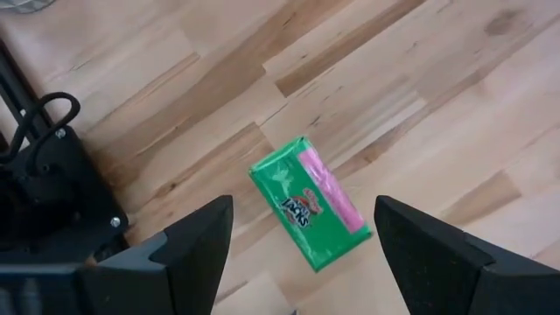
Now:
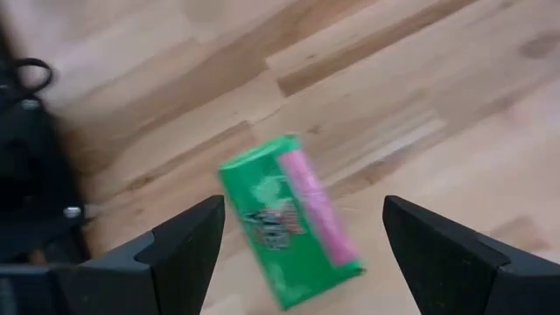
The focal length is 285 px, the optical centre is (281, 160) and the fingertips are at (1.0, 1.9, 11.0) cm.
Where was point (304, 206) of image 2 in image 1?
[322, 191]
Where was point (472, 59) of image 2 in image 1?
[444, 41]
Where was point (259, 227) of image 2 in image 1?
[288, 211]
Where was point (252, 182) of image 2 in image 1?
[278, 178]
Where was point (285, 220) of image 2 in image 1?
[308, 203]
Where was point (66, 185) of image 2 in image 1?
[105, 200]
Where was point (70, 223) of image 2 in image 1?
[114, 232]
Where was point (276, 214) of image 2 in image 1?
[300, 200]
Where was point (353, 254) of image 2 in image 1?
[364, 222]
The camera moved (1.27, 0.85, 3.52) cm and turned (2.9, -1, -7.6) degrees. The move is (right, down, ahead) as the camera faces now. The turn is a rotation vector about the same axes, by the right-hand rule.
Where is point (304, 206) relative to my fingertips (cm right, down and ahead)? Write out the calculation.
Match in image 1: (322, 191)
Lens distortion: small
Without the rotation = (322, 191) rotated by (-2.9, 1, 7.6) degrees = (322, 211)
Parallax in x = 322 − 304 = 18 px
Pixels from centre = 322 − 281 = 41 px
Depth = (focal length × move right − pixels from centre × move ahead) ÷ parallax = (285 × 1.27 − 41 × 3.52) ÷ 18 = (361.95 − 144.32) ÷ 18 = 217.63 ÷ 18 = 12.1 cm
Right of the camera = (x − centre x) × depth ÷ focal length = (304 − 281) × 12.1 ÷ 285 = 1.0 cm
Down from the camera = (y − centre y) × depth ÷ focal length = (206 − 160) × 12.1 ÷ 285 = 2.0 cm
From the fingertips = (right, down, depth) − fingertips = (1.0, 2.0, 12.1) − (1.0, 1.9, 11.0) = (0.0, 0.1, 1.1) cm
Between the fingers? maybe
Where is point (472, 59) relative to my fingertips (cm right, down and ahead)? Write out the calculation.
Match in image 1: (444, 41)
Lens distortion: small
Without the rotation = (444, 41) rotated by (-2.9, 1, 7.6) degrees = (461, 79)
Parallax in y = 79 − 59 = 20 px
Pixels from centre = 79 − 160 = -81 px
Depth = (focal length × move down − pixels from centre × move ahead) ÷ parallax = (285 × 0.85 − (-81) × 3.52) ÷ 20 = (242.25 − (-285.12)) ÷ 20 = 527.37 ÷ 20 = 26.4 cm
Right of the camera ≈ 17.9 cm
Down from the camera ≈ -9.5 cm
From the fingertips = (right, down, depth) − fingertips = (17.9, -9.5, 26.4) − (1.0, 1.9, 11.0) = (16.9, -11.4, 15.4) cm
Between the fingers? no
